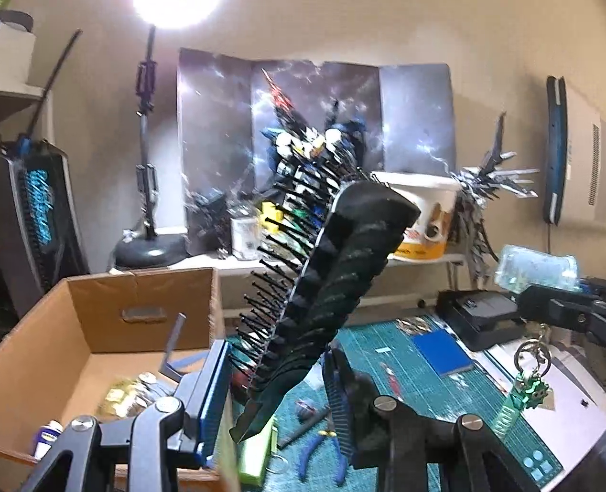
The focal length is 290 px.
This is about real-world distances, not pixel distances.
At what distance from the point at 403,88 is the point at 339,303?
64.0 centimetres

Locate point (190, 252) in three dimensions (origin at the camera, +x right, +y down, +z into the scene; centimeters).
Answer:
(-19.5, 0.9, 48.9)

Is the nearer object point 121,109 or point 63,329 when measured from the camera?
point 63,329

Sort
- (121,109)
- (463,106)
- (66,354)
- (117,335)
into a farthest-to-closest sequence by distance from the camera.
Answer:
(463,106)
(121,109)
(117,335)
(66,354)

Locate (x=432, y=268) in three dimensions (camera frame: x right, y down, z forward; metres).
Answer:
(0.312, 0.048, 0.662)

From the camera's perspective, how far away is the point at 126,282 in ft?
1.316

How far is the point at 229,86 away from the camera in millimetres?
504

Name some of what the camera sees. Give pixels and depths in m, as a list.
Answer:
- black hairbrush (327, 288): 0.070 m

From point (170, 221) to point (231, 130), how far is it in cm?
23.3

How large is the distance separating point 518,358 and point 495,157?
365 mm

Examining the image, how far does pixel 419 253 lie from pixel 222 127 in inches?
16.53

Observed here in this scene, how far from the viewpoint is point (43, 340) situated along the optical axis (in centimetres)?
27.5

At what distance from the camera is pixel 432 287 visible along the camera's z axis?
0.671 m

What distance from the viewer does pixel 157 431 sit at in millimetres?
57

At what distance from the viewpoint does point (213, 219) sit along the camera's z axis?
0.479 m

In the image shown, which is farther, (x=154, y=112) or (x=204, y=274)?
(x=154, y=112)

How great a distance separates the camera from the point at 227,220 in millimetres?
488

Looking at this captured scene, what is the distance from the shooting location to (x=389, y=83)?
1.870 feet
